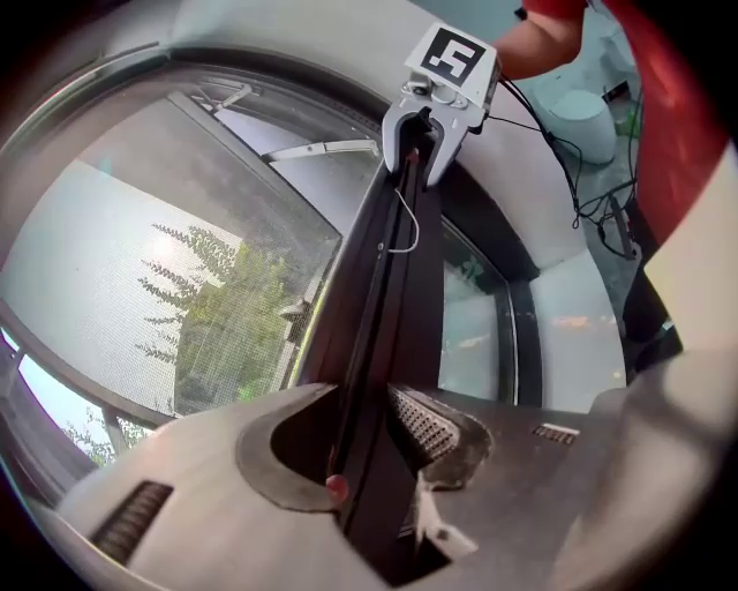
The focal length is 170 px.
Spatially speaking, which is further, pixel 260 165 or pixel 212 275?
pixel 260 165

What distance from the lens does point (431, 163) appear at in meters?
0.18

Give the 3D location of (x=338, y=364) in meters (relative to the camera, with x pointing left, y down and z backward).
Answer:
(0.018, 0.042, -0.103)

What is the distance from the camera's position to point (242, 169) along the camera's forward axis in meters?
0.37

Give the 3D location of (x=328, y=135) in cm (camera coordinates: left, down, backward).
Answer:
(9.5, -38.5, -32.8)

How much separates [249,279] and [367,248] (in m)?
0.38

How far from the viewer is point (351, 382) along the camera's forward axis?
0.10 m

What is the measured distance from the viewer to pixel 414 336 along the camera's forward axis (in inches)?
5.18

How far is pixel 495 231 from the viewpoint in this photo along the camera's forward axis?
1.555 feet

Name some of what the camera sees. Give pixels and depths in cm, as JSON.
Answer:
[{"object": "dark screen bar", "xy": [386, 300], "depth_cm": 12.6}]

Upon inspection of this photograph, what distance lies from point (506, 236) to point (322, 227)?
0.62m

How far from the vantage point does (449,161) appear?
0.17m

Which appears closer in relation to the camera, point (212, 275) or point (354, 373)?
point (354, 373)

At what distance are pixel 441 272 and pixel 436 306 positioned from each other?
1.59 inches

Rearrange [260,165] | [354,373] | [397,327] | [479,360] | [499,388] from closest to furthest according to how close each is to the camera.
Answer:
1. [354,373]
2. [397,327]
3. [260,165]
4. [499,388]
5. [479,360]

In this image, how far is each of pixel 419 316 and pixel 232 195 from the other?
52.6cm

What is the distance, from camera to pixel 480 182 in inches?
14.47

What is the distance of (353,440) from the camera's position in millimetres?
90
